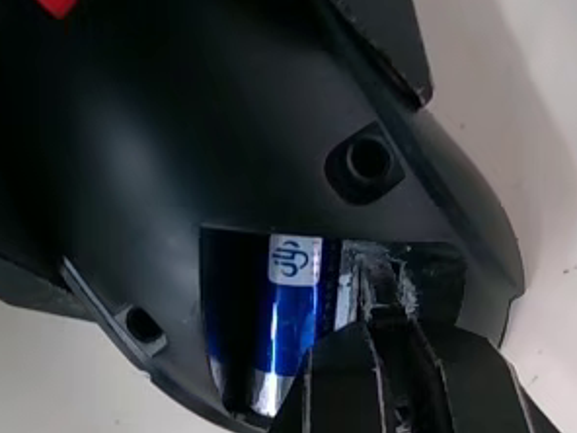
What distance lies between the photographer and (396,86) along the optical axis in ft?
0.32

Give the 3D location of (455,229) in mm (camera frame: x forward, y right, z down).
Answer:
(100, 22, 2)

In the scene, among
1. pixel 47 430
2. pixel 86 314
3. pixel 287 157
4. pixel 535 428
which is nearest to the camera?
pixel 535 428

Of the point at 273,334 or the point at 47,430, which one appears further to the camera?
the point at 47,430

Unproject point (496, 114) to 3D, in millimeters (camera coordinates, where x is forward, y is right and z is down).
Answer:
(114, 31, -15)

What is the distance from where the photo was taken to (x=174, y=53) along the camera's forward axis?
0.10 metres

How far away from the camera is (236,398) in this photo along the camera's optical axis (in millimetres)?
116

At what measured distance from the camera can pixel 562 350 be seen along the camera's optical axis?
0.12 metres

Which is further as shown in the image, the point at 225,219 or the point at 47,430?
the point at 47,430

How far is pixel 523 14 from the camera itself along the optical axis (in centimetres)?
11.0

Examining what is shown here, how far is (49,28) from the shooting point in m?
0.10

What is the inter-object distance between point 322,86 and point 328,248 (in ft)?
0.08

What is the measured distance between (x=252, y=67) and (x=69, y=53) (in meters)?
0.03

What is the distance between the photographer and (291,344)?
0.11m

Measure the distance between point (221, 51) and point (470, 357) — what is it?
0.05 metres

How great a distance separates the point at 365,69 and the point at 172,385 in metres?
0.06

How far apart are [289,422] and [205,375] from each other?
0.130 ft

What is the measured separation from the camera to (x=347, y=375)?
0.274 ft

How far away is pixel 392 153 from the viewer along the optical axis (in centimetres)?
9.6

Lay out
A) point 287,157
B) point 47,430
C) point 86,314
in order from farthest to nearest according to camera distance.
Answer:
1. point 47,430
2. point 86,314
3. point 287,157

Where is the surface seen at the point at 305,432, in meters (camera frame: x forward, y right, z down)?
(0.071, 0.002, 0.021)

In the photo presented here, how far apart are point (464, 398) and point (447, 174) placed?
3.4 cm

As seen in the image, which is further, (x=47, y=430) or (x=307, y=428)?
(x=47, y=430)
